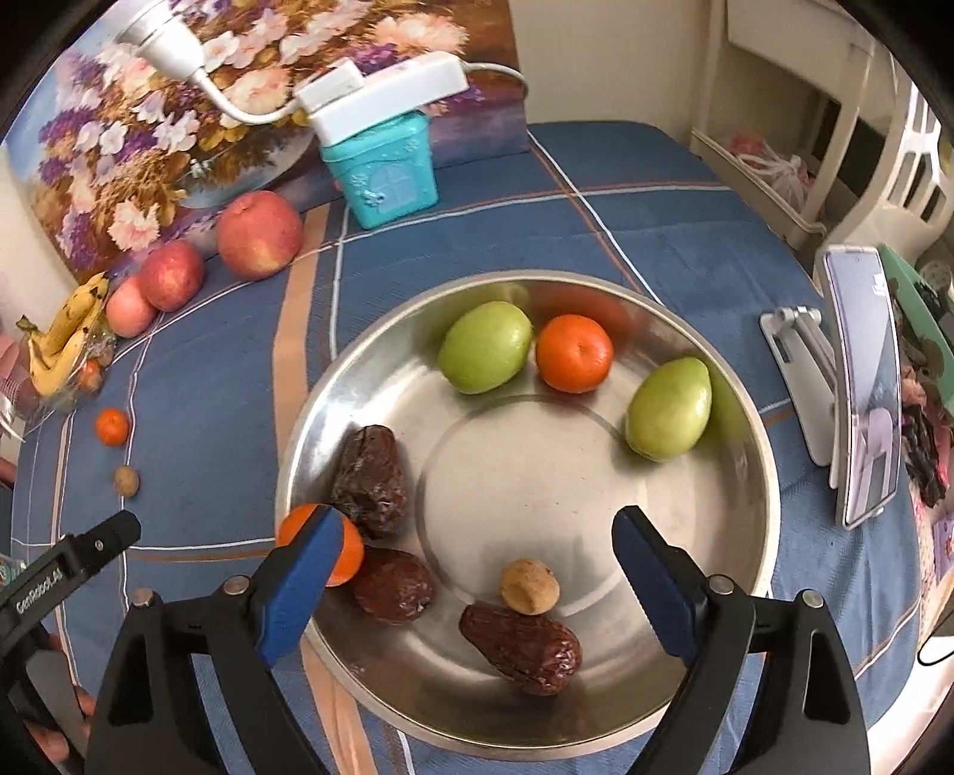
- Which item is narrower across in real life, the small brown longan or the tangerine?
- The small brown longan
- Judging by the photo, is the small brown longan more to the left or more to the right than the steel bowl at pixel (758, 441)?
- Left
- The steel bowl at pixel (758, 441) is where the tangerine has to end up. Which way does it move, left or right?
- Right
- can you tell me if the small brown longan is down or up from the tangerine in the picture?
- Down
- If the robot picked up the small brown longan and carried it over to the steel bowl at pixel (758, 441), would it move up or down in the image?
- Up
